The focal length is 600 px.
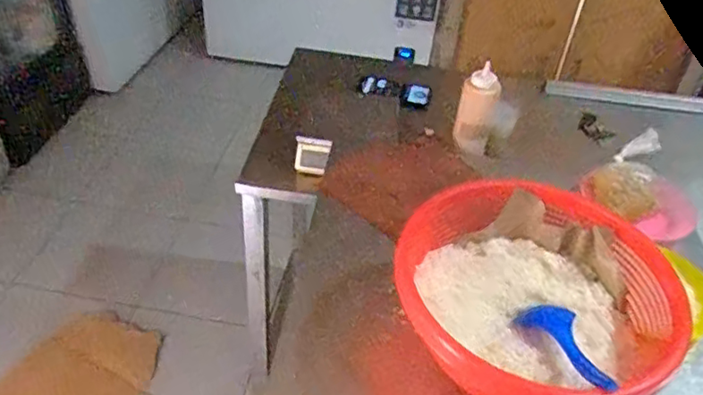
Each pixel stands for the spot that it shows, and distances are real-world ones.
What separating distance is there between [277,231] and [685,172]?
844 millimetres

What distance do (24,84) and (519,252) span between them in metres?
0.582

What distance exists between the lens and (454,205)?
76.4cm

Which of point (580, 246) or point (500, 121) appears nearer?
point (580, 246)

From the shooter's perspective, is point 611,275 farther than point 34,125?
Yes

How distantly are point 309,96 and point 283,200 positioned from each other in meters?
0.362

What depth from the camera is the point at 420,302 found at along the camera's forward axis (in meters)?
0.639

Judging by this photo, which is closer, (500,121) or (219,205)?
(500,121)

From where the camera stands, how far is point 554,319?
2.241 ft

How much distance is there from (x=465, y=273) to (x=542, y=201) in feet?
0.461

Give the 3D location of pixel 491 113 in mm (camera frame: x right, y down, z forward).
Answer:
(248, -148, 1068)

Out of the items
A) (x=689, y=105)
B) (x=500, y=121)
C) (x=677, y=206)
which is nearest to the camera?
(x=677, y=206)

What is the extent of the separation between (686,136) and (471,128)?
48.5cm

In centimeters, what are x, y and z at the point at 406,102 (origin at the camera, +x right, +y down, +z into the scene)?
(12.3, -21.2, 134.5)

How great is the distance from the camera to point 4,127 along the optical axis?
517 mm

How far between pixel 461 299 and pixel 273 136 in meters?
0.786

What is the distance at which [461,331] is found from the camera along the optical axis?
0.669 metres

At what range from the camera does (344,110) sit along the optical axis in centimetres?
136.3

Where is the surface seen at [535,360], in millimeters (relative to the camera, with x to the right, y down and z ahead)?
(198, 176, 649)

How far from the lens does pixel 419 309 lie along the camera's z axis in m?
0.637

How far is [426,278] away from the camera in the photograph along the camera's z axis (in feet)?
2.341

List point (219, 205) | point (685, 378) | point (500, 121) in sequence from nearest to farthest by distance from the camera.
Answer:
point (685, 378), point (500, 121), point (219, 205)

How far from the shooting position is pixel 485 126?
1082mm
